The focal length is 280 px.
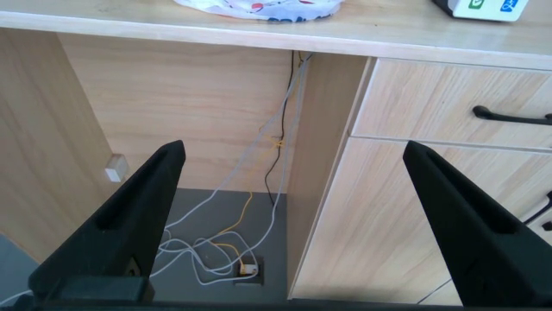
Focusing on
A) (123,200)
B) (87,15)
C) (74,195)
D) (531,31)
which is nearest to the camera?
(123,200)

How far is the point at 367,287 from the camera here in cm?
92.8

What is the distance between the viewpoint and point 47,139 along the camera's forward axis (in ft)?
2.815

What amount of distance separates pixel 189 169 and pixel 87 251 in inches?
49.20

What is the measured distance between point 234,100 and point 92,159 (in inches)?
22.73

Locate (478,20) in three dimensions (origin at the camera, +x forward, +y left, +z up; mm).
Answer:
(447, -304, 213)

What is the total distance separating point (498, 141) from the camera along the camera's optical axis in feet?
1.558

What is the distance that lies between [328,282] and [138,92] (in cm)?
88.7

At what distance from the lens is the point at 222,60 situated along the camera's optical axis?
0.913m

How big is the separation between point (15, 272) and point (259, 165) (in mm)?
961

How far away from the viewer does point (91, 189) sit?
108.4cm

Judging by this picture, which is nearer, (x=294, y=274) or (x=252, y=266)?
(x=294, y=274)

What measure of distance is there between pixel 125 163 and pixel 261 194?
0.606 m

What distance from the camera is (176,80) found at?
969mm

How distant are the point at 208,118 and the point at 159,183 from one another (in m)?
1.010

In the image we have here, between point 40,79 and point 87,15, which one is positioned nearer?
point 87,15

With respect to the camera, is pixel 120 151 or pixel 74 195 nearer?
pixel 74 195

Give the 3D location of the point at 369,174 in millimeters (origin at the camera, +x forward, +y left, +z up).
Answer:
(536, -167, -28)

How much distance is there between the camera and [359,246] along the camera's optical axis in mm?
734

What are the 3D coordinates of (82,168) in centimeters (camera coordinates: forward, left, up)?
(102.5, 69.4, -3.2)

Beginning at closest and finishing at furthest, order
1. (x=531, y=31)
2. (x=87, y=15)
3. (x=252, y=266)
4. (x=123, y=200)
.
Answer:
(x=123, y=200), (x=87, y=15), (x=531, y=31), (x=252, y=266)

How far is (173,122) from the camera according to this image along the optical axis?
1092mm

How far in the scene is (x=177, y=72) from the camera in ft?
3.101
